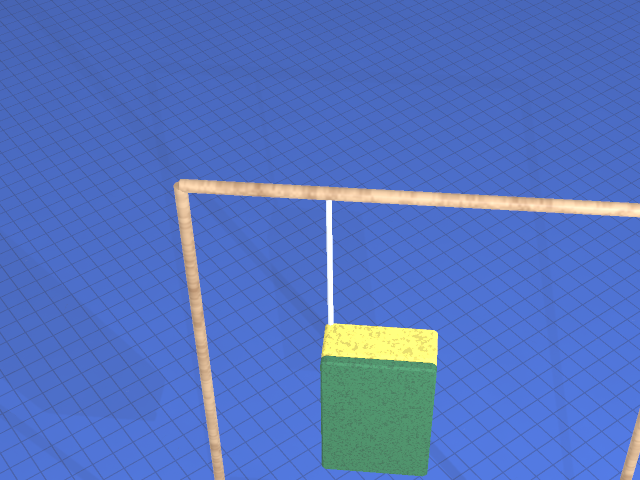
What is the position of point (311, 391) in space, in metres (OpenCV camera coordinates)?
(-0.007, 0.122, 0.892)

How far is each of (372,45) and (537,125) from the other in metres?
0.227

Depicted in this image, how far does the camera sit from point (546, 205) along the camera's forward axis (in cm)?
50.2

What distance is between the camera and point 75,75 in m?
1.229

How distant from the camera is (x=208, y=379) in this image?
611 millimetres

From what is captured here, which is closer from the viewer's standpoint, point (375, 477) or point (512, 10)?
point (375, 477)

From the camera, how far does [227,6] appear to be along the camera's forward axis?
133.2 cm

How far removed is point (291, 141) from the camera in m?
1.134

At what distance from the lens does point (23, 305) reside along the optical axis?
3.178 feet

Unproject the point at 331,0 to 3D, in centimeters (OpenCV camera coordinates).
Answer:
(1.4, -28.9, 133.8)

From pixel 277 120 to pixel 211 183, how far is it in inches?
25.71

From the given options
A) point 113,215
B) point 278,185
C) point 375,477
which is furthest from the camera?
point 113,215

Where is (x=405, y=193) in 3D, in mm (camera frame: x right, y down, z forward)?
(39, -21, 508)

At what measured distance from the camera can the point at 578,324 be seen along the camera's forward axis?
940 mm

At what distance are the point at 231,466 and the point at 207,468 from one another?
1.8 centimetres

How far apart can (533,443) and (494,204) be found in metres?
0.396

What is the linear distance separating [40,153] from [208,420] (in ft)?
1.878

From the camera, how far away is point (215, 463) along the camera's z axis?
662 millimetres

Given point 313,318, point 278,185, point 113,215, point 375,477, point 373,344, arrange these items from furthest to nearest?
point 113,215, point 313,318, point 375,477, point 373,344, point 278,185

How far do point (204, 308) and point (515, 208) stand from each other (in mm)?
501

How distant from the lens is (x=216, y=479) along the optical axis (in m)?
0.674

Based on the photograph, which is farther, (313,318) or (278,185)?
(313,318)
